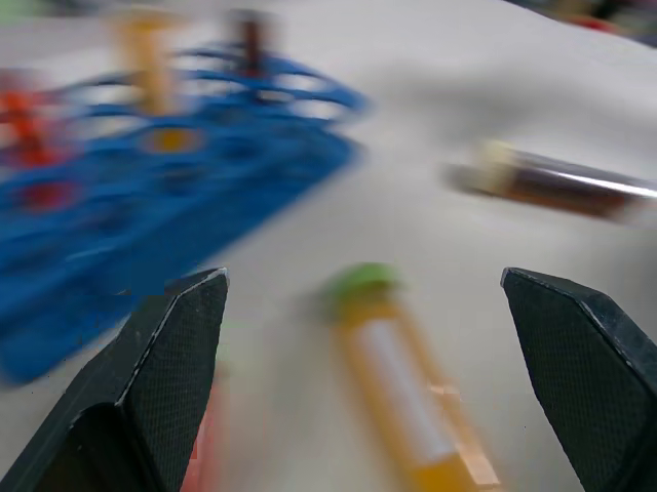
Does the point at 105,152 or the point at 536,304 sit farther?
the point at 105,152

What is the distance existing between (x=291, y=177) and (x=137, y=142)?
0.306 feet

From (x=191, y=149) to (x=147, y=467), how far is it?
0.583ft

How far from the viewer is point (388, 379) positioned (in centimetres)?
15.6

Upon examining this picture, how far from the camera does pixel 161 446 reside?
0.064 m

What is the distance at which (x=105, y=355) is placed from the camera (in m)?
0.062

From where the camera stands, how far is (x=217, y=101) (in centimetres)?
24.4

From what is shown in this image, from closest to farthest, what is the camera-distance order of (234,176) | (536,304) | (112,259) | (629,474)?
(629,474) < (536,304) < (112,259) < (234,176)

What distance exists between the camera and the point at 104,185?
184 millimetres

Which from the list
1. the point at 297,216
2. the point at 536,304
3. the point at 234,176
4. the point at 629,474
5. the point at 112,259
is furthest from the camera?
the point at 297,216

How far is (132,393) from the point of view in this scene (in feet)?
0.187

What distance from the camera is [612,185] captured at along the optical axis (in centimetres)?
26.2

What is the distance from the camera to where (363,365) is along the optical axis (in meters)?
0.168

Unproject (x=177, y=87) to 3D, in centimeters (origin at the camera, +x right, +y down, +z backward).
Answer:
(-8.4, -8.9, -22.3)

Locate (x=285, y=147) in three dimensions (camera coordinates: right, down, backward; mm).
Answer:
(-23, -54, -219)

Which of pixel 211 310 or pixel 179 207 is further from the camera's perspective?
pixel 179 207

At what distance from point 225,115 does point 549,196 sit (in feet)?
0.707

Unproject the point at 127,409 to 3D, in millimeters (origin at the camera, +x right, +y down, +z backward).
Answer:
(-28, 23, -56)

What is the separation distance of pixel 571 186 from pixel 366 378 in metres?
0.195

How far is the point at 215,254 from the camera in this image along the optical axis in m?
0.216

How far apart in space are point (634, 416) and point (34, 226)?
197 mm

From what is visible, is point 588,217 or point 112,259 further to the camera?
point 588,217

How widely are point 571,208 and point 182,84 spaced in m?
0.257
